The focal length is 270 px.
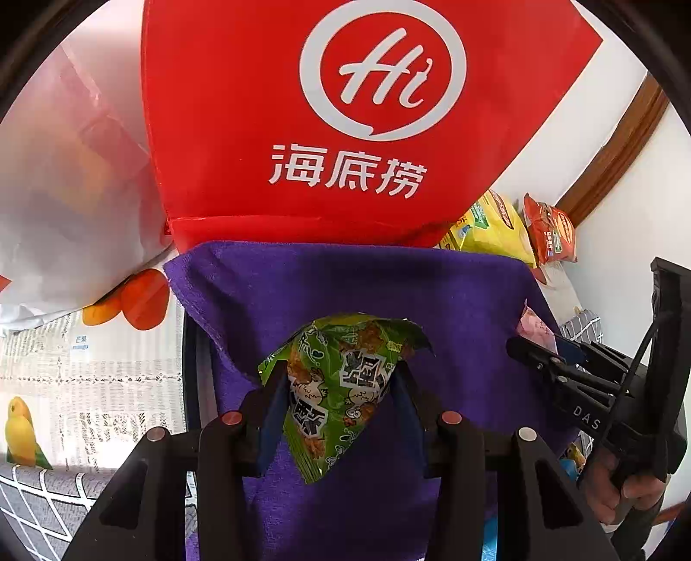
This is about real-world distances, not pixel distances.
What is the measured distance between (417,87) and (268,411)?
0.514 ft

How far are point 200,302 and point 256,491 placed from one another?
0.11 m

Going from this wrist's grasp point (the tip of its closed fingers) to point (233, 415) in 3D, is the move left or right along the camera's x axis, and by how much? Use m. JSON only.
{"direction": "left", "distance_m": 0.034}

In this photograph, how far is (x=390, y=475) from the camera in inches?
5.62

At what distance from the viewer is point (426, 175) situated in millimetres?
153

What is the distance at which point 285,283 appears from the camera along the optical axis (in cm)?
17.9

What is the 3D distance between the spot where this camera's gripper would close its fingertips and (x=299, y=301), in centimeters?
7.0

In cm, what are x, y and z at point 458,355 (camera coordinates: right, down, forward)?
(9.8, 4.7, 20.3)

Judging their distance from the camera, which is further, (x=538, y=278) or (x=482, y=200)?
(x=538, y=278)

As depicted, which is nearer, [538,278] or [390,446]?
[390,446]

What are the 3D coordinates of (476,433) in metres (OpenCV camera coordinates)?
(0.039, 0.039, 0.063)

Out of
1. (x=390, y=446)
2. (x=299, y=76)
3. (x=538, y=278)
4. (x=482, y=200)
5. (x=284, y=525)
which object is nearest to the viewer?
(x=299, y=76)

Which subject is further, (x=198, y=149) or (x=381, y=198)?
(x=381, y=198)

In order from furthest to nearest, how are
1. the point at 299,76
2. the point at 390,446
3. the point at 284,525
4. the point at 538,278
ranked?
the point at 538,278, the point at 390,446, the point at 284,525, the point at 299,76

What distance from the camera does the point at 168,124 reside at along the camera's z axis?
0.278 feet

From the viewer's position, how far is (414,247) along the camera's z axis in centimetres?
20.4

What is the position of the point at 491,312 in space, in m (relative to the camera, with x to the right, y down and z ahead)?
(0.151, 0.013, 0.236)

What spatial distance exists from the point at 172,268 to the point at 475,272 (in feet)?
0.82

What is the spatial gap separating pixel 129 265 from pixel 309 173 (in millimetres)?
145

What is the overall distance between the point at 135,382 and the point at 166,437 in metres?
0.11

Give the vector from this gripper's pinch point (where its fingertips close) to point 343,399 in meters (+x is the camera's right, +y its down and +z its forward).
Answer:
(0.001, 0.004, -0.033)

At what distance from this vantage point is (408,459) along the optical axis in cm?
15.1

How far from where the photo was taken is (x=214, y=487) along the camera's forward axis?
4.5cm

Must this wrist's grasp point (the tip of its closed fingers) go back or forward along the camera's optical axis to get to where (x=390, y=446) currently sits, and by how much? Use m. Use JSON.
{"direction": "forward", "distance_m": 0.023}

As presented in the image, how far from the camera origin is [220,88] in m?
0.08

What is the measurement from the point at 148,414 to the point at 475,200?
27.8cm

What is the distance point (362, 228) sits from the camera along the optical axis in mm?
186
